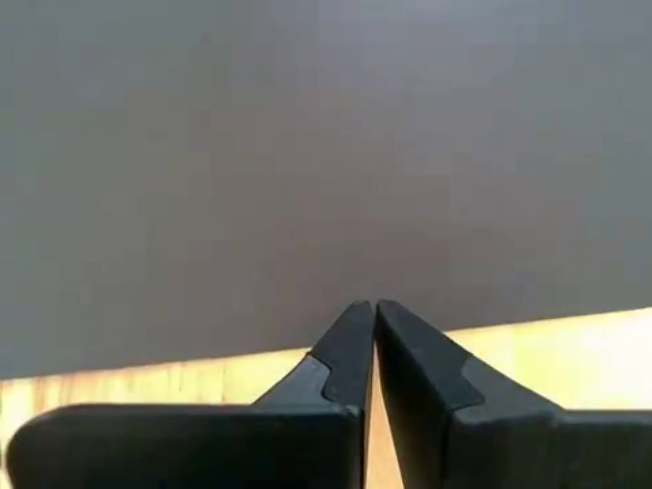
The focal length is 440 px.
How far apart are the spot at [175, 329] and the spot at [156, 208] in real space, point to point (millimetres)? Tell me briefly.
Approximately 35 mm.

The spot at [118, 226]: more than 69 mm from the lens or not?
Yes

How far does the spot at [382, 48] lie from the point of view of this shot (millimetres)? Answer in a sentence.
It's roughly 132 mm from the lens.

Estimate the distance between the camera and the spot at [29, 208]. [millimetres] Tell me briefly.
126 mm.

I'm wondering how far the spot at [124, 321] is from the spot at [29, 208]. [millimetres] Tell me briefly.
Roughly 45 mm.

